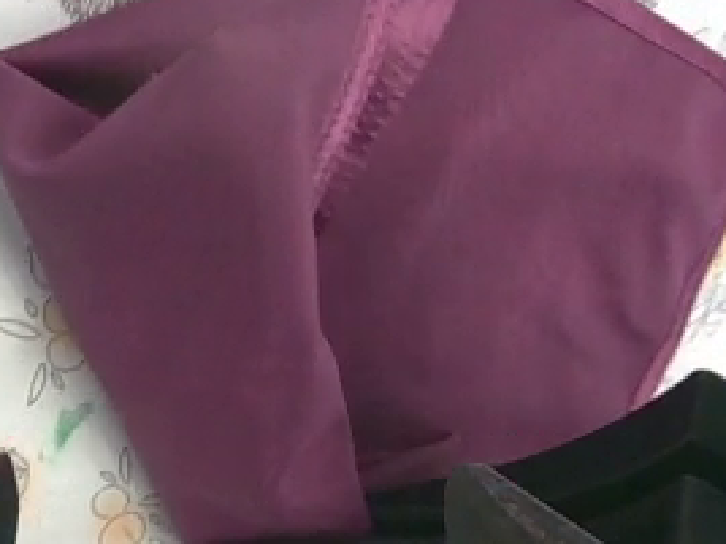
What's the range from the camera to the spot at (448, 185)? 289 mm, roughly.
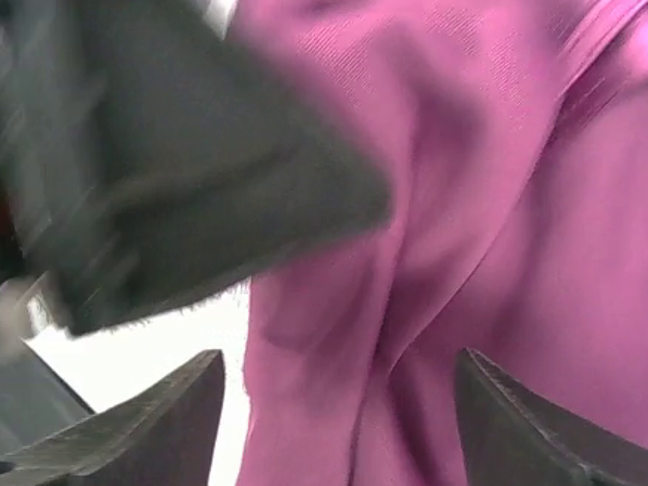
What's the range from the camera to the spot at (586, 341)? 154 mm, roughly.
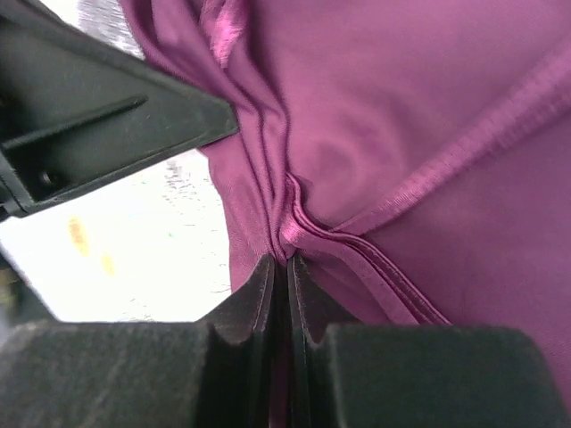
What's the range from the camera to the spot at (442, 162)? 112 mm, roughly.
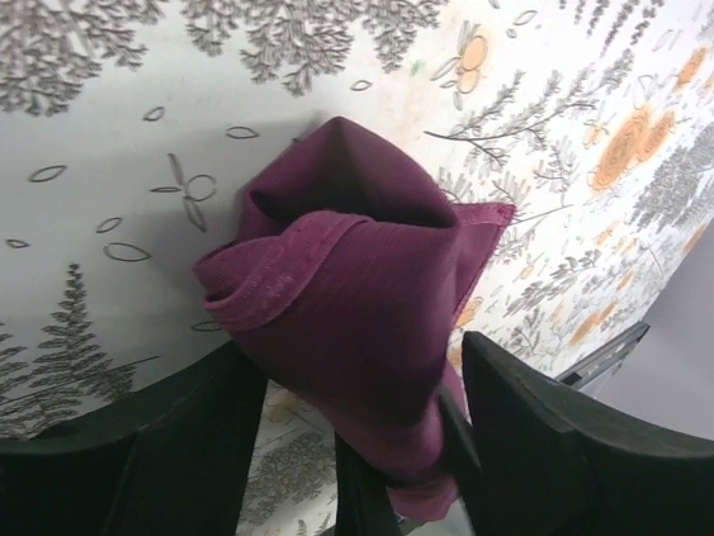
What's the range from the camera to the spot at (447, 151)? 159 mm, roughly.
